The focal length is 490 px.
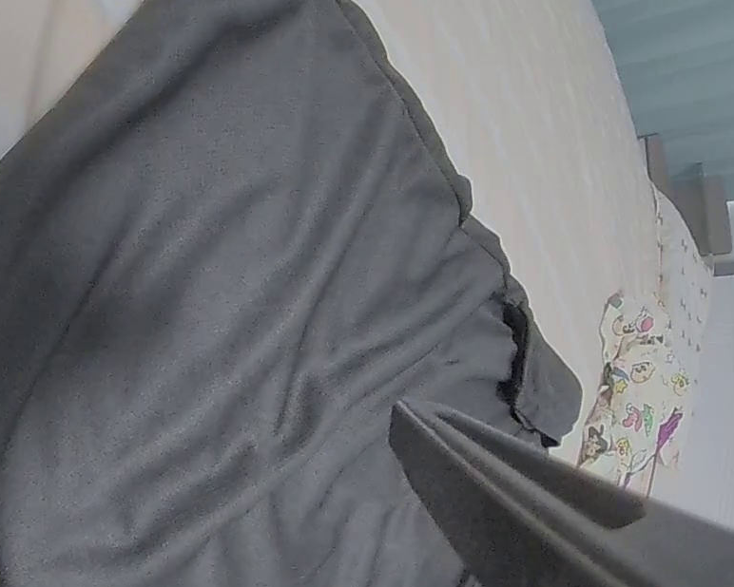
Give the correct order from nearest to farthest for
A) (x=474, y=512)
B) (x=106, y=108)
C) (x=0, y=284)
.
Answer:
(x=474, y=512), (x=0, y=284), (x=106, y=108)

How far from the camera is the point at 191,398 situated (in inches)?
6.95

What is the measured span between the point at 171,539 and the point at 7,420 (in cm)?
8.3

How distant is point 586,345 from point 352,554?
537 millimetres

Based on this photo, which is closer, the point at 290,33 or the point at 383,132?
the point at 290,33

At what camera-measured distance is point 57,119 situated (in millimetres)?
125

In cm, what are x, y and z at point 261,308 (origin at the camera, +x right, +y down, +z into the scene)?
(-4.2, 0.7, 20.2)

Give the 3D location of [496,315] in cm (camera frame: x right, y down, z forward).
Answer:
(9.8, 1.8, 39.7)

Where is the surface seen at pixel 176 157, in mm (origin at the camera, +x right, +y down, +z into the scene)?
(-67, -49, 166)

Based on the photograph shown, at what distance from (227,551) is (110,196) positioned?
0.15 meters

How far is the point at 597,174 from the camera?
2.688 ft

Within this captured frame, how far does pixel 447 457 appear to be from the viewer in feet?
0.30

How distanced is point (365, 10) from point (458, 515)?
0.917 ft

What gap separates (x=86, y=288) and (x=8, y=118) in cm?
6.0

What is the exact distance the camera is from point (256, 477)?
0.20 meters

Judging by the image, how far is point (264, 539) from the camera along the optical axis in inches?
8.40

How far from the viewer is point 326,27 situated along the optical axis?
0.23 metres

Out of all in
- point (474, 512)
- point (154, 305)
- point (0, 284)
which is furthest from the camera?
point (154, 305)

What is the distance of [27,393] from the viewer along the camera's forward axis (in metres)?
0.12

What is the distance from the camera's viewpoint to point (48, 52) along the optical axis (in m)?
0.12

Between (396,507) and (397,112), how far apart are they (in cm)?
22.6

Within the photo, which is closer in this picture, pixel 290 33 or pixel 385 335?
pixel 290 33

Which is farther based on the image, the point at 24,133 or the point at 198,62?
the point at 198,62
